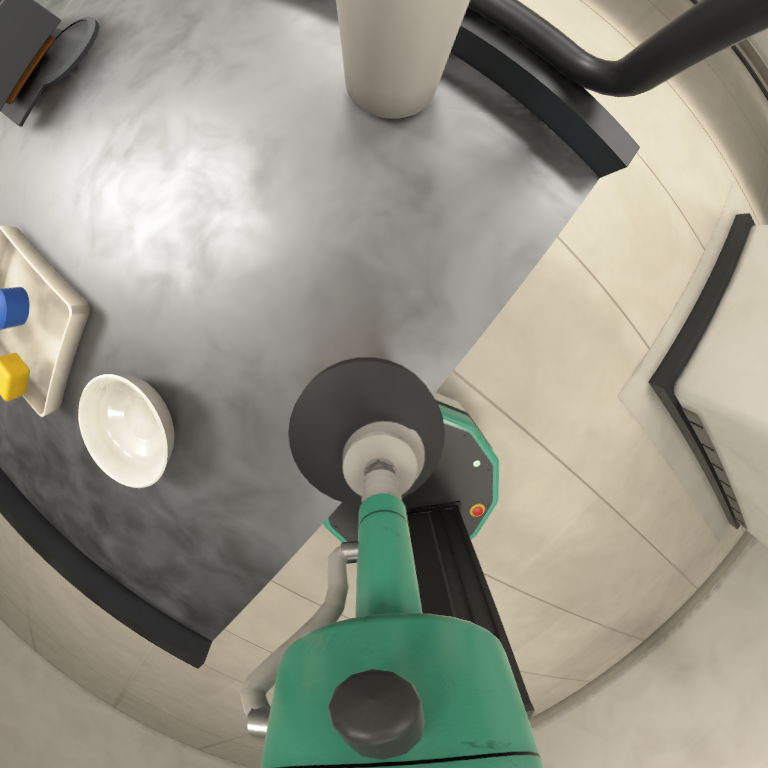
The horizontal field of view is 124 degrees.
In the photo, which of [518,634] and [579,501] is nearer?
[579,501]

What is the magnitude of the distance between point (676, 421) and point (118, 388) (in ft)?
6.078

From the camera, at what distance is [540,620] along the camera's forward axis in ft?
5.045

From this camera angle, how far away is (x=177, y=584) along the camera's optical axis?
0.324 metres

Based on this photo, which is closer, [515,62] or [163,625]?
[515,62]

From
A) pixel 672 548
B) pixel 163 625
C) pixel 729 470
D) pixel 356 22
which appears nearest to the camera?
pixel 356 22

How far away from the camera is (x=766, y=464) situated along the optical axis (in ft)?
2.315

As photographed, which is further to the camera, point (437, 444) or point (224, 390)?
point (224, 390)

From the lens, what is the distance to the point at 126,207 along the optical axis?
8.71 inches

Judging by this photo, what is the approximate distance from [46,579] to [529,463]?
3.202 m

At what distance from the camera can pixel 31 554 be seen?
136.8 centimetres

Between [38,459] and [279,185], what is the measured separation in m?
0.423

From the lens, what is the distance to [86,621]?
1.532 m

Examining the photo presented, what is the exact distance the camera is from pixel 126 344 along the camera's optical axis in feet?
0.828

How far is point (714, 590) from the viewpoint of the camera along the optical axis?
157.6 cm

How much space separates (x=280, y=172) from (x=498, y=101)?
186 mm

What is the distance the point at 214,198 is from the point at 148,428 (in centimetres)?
20.3

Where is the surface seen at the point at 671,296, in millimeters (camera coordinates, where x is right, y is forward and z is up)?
(1198, 1102, 365)

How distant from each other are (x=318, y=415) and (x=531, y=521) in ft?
4.751

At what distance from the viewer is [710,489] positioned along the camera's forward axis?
139.1 centimetres

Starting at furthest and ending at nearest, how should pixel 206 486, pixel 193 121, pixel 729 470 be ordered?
1. pixel 729 470
2. pixel 206 486
3. pixel 193 121

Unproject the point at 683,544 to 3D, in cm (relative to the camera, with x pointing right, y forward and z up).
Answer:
(188.2, 149.4, -100.9)

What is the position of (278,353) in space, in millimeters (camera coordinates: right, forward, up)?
(-80, 261, 23)
